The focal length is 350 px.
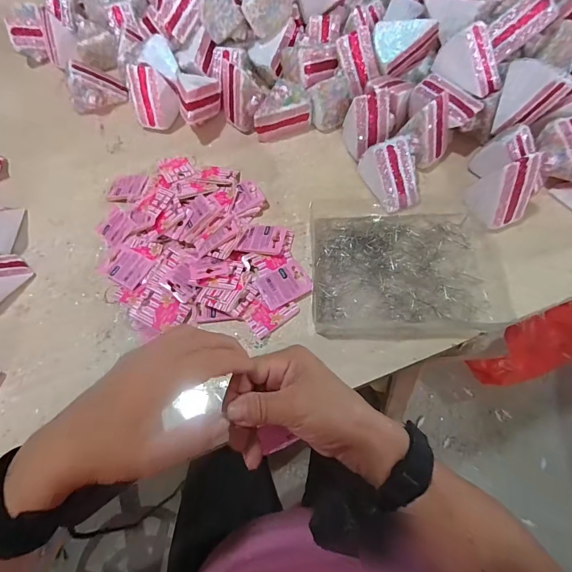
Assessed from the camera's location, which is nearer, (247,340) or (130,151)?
(247,340)

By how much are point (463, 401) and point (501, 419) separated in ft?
0.45

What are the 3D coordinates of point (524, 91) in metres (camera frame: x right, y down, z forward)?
(0.306, -0.249, 0.447)

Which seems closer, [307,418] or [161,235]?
[307,418]

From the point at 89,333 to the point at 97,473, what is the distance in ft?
0.88

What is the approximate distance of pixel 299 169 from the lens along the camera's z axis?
524mm

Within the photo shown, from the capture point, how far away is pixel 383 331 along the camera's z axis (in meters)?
0.41

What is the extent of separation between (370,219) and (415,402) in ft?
2.73

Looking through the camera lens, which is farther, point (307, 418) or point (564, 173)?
point (564, 173)

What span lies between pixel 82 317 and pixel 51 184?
256 millimetres

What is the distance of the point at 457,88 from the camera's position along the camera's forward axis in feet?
1.59

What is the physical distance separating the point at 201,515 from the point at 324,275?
43.0 centimetres

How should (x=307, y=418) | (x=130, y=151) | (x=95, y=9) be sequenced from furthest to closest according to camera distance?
(x=95, y=9) > (x=130, y=151) > (x=307, y=418)

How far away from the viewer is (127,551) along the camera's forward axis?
3.263ft

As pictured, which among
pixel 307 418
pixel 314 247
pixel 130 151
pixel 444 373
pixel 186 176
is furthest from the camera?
pixel 444 373

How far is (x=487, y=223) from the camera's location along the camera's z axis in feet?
1.48

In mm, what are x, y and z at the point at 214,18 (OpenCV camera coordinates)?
(-113, -425, 553)

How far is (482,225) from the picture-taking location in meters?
0.46

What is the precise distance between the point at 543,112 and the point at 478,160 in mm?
99

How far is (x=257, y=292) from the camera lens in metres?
0.43

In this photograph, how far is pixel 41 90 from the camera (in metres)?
0.63

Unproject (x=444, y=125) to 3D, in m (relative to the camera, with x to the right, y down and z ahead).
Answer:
(0.219, -0.221, 0.480)

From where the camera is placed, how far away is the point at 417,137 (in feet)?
1.55
